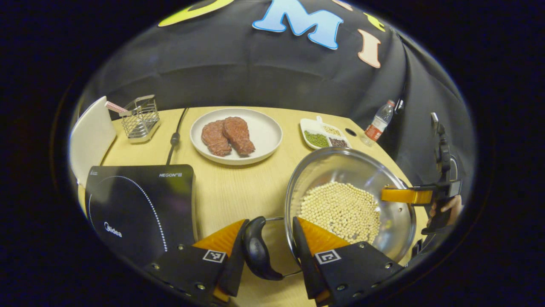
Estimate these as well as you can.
- How far away does the spot at pixel (250,196) sit from the point where this was shot?
- 20.4 cm
- I need the depth offset of the spot at pixel (289,149) relative to the spot at pixel (351,195), please.
- 8.4 cm
- the spot at pixel (349,151) further than 12 cm from cam
Reply YES or NO.
- YES
- The spot at pixel (348,230) or the spot at pixel (370,189): which one is nearer the camera?
- the spot at pixel (348,230)
- Kindly provide the distance between the spot at pixel (250,196) and the spot at pixel (348,230).
- 17.8 cm
- Does the spot at pixel (322,228) fall at a range of less than 20 cm from the camera? Reply YES or NO.
- YES
